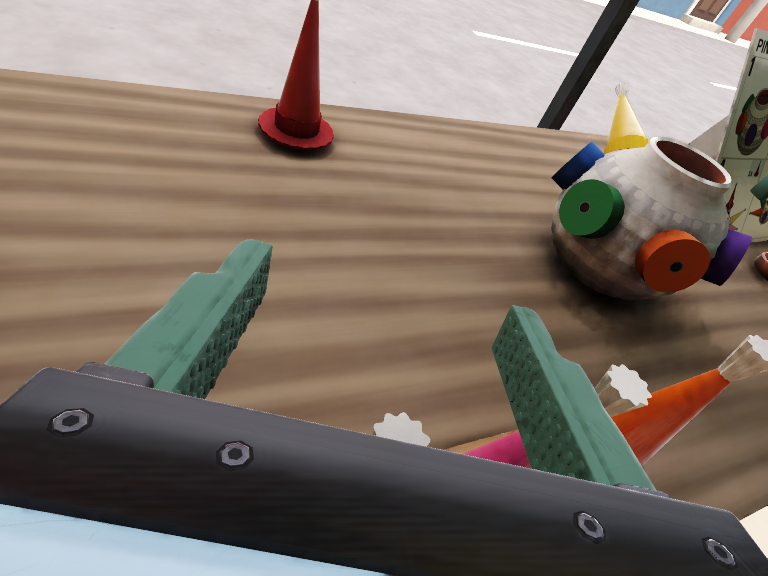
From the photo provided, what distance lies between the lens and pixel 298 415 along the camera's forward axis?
0.320 meters

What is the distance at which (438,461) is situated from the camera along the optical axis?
0.064 metres

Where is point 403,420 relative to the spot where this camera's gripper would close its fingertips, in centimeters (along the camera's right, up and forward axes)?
(0.4, -3.4, -2.9)

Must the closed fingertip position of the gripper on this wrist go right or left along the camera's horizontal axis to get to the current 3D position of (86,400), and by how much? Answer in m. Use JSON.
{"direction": "left", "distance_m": 0.041}

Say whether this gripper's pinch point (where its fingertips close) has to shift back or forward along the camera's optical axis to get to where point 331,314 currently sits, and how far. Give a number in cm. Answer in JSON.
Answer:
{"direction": "forward", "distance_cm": 23.9}

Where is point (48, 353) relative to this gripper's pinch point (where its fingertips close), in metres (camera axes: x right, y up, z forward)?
(-0.237, -0.042, 0.147)

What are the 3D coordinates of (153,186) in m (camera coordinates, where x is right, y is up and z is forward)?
(-0.235, 0.104, 0.437)

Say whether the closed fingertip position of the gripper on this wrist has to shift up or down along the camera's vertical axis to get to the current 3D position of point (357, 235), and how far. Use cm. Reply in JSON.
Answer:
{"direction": "up", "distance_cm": 6.2}

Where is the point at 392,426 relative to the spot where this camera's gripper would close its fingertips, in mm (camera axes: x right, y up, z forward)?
(1, -35, -32)

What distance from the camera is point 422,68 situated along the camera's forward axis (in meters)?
3.159

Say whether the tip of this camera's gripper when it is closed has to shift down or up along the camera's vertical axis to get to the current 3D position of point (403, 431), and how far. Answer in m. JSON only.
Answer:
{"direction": "down", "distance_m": 0.037}

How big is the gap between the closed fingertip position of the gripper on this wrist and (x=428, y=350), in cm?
25.2

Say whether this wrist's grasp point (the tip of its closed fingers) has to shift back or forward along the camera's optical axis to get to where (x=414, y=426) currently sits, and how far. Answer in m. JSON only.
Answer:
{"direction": "back", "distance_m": 0.030}

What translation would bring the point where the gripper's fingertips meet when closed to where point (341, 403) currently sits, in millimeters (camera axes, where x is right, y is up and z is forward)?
(-35, -87, 184)

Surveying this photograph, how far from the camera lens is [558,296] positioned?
0.503 metres

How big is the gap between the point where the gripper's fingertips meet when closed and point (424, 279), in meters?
0.308

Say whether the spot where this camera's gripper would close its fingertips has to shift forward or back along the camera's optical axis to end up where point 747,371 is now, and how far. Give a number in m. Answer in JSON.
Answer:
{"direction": "forward", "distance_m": 0.050}
